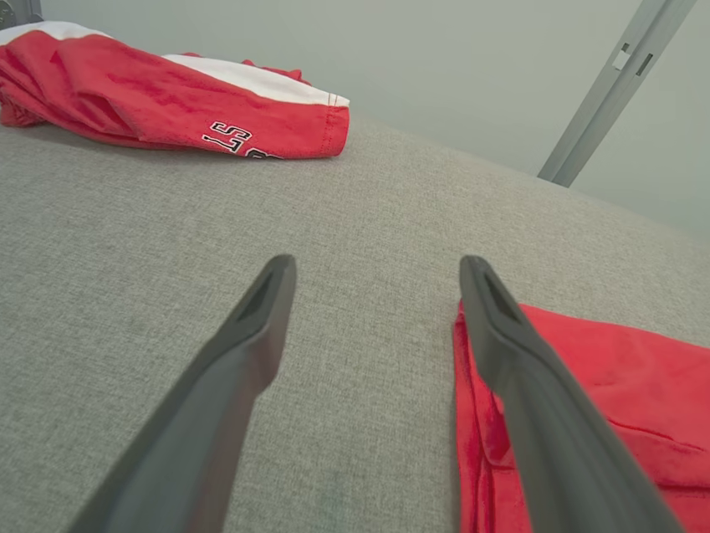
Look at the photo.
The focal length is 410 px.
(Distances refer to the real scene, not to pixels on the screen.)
dist point <690, 61> to point <634, 433> ... 26.1 inches
point <683, 243>-point <581, 423> closer to camera ... point <581, 423>
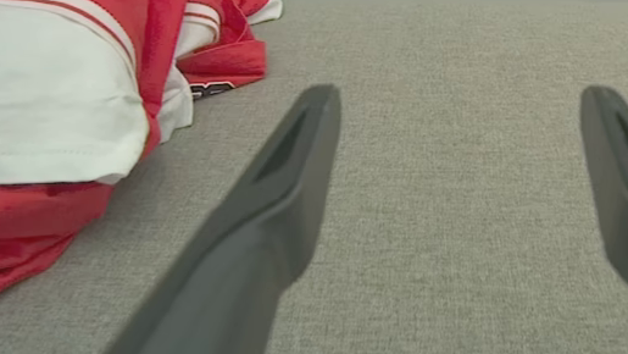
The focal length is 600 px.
dist point <37, 252> to point <359, 66> ... 7.5 inches
point <105, 25>-point <359, 66> closer to camera ... point <105, 25>
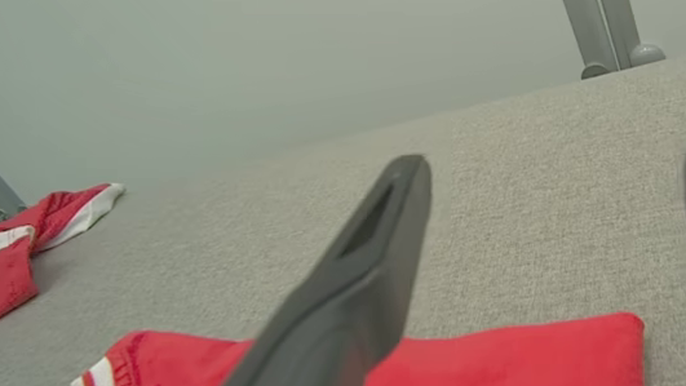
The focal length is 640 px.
dist point <620, 125> to point <159, 48> ... 25.7 inches
point <620, 125>-point <159, 48> closer to camera ... point <620, 125>
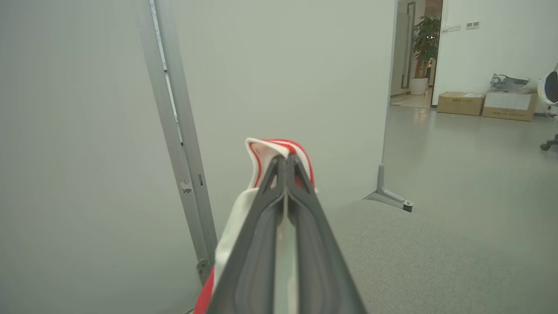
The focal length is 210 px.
dist point <488, 83> to point <462, 73> ... 12.2 inches
point <488, 83>-point <510, 274> closer to camera ... point <510, 274>
